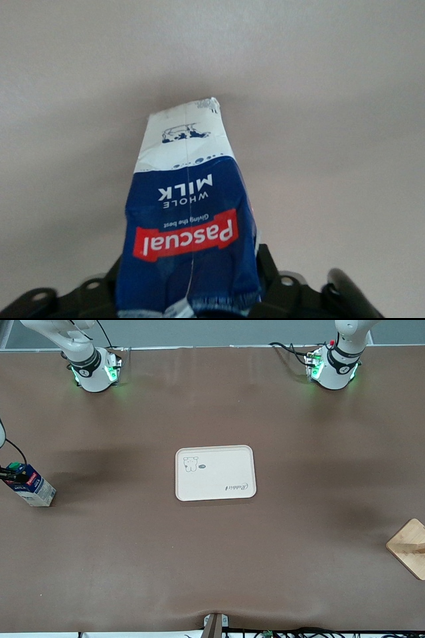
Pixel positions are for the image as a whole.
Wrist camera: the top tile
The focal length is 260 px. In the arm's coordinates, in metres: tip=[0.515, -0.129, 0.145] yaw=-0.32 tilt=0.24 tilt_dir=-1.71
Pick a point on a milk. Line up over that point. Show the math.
Milk: pixel (189, 233)
Going straight down, the gripper lands at: (197, 167)
Error right in the picture ≈ -0.003 m
Error up in the picture ≈ 0.031 m, ignoring height (the point only appears below the landing spot because of the viewpoint)
Picture right, in the arm's axes = (cos(yaw), sin(yaw)) = (cos(-0.32), sin(-0.32)) = (0.949, -0.315)
Picture up, in the arm's axes = (-sin(yaw), cos(yaw)) = (0.315, 0.949)
Move = error right × picture right + error up × picture up = -0.003 × (0.949, -0.315) + 0.031 × (0.315, 0.949) = (0.007, 0.030) m
New position = tip + move = (0.515, -0.129) + (0.007, 0.030) = (0.522, -0.099) m
Length of the move = √(0.007² + 0.030²) = 0.031 m
Already lined up (within 0.02 m)? 0.031 ≥ 0.02, so no
